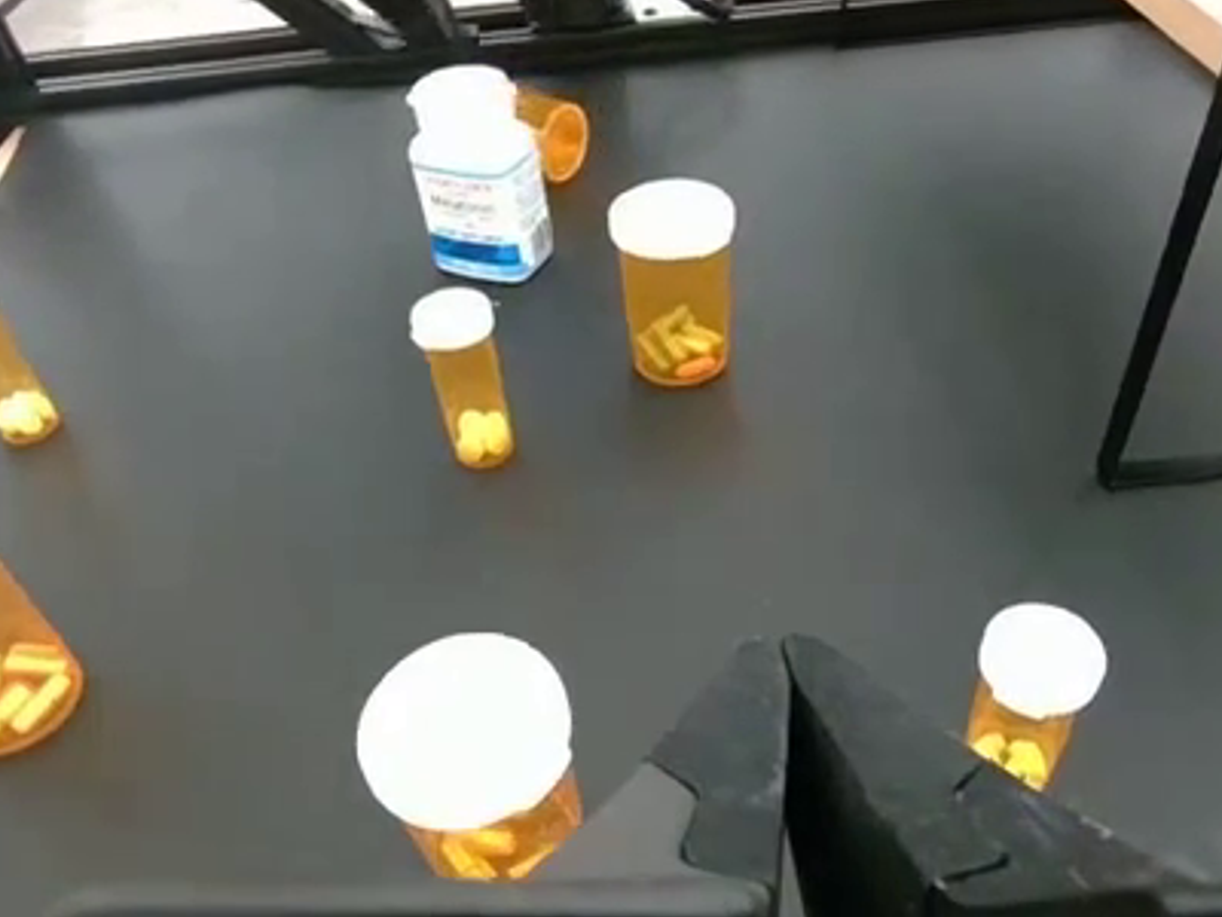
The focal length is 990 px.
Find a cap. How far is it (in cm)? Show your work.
Location: (468, 716)
Opposite edges: (358, 732), (569, 732)
Apparent size = 569 - 358 = 211 px
True size: about 4.6 cm
Depth = focal length * true size / apparent size = 990 * 4.6 / 211 = 21.6 cm
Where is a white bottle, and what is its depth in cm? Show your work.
Location: (475, 151)
Opposite edges: (456, 69), (499, 282)
Apparent size = sqrt((499 - 456)^2 + (282 - 69)^2) = 217 px
True size: about 8.9 cm
Depth = focal length * true size / apparent size = 990 * 8.9 / 217 = 40.6 cm
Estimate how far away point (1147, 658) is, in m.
0.295
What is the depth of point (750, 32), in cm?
61.7
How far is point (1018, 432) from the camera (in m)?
0.367
